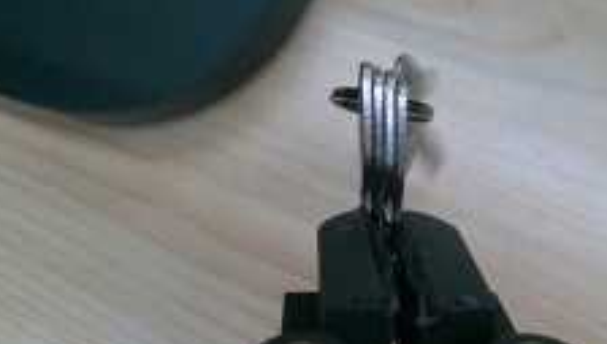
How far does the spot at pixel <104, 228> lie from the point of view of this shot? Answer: 22.1 cm.
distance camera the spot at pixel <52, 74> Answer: 22.6 cm.
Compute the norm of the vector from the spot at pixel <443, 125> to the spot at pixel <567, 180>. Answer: 4.5 cm.
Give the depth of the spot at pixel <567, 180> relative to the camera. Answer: 19.3 cm.
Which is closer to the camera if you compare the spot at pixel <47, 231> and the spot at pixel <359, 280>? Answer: The spot at pixel <359, 280>.
